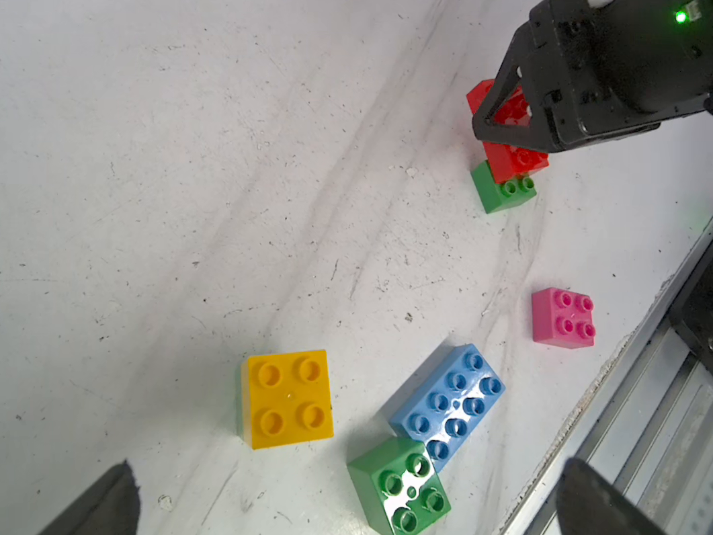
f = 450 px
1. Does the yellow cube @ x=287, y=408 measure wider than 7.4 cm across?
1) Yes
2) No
2
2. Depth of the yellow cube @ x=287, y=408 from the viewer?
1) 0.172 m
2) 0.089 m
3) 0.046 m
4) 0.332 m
1
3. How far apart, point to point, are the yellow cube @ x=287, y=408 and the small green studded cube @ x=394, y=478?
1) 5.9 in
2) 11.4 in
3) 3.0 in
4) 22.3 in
3
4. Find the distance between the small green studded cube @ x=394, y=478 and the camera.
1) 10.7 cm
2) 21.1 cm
2
